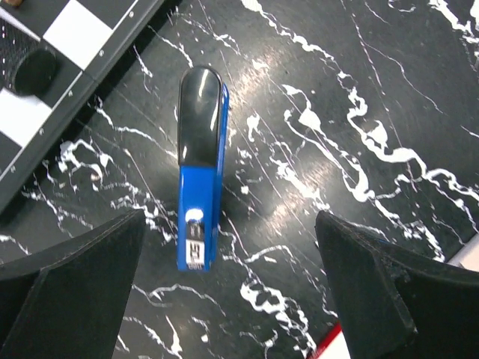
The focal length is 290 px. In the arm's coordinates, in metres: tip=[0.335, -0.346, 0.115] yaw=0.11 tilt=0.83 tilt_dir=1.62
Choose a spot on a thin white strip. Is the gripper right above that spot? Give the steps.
Thin white strip: pixel (20, 152)
Spot straight below the gripper: (223, 197)
Offset right in the image ≈ -0.151 m
Offset up in the image ≈ 0.035 m
Image right, in the arm's axes = (cos(yaw), sin(yaw)) = (cos(0.11), sin(0.11)) = (0.994, 0.110)
Image up, in the arm's axes = (-sin(yaw), cos(yaw)) = (-0.110, 0.994)
Move = offset right × image right + offset up × image up = -0.151 × (0.994, 0.110) + 0.035 × (-0.110, 0.994) = (-0.154, 0.018) m
Target = tip + move = (0.335, -0.346) + (-0.154, 0.018) = (0.181, -0.328) m
Length of the move = √((-0.154)² + 0.018²) = 0.155 m
Lined up (within 0.02 m)? 0.155 ≥ 0.02, so no
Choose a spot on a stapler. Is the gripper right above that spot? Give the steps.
Stapler: pixel (203, 91)
Spot straight below the gripper: (223, 197)
Offset right in the image ≈ -0.015 m
Offset up in the image ≈ 0.071 m
Image right, in the arm's axes = (cos(yaw), sin(yaw)) = (cos(0.11), sin(0.11)) = (0.994, 0.110)
Image up, in the arm's axes = (-sin(yaw), cos(yaw)) = (-0.110, 0.994)
Move = offset right × image right + offset up × image up = -0.015 × (0.994, 0.110) + 0.071 × (-0.110, 0.994) = (-0.023, 0.069) m
Target = tip + move = (0.335, -0.346) + (-0.023, 0.069) = (0.312, -0.277) m
Length of the move = √((-0.023)² + 0.069²) = 0.073 m
Lined up (within 0.02 m)? 0.073 ≥ 0.02, so no
